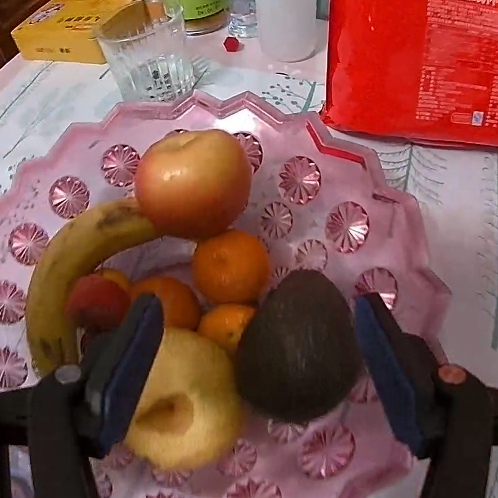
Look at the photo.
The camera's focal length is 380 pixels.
To drag a cursor across this photo from the apple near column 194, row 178 to the avocado, which way would you move the mouse, right or left? Answer: right
To widen the gap between the avocado and the apple by nudging only the apple, which side of the apple do you touch, right or left, in the camera's view? Answer: right
